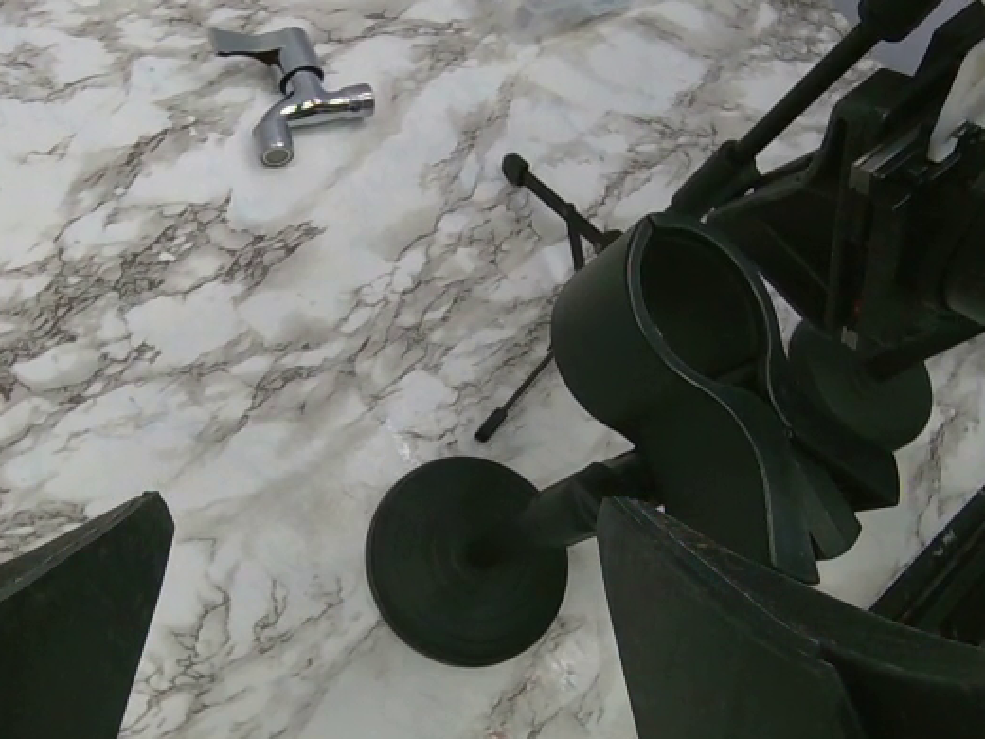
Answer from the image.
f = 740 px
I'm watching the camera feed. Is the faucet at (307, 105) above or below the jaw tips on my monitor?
In the image, the faucet at (307, 105) is above the jaw tips.
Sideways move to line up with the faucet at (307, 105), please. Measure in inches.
The TCP must translate sideways to align with the faucet at (307, 105), by 2.4 in to the left.
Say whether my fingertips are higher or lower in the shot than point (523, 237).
The fingertips are lower in the shot.
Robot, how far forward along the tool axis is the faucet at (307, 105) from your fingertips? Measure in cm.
The faucet at (307, 105) lies ahead of the gripper tips, along the gripper axis, by 34.9 cm.
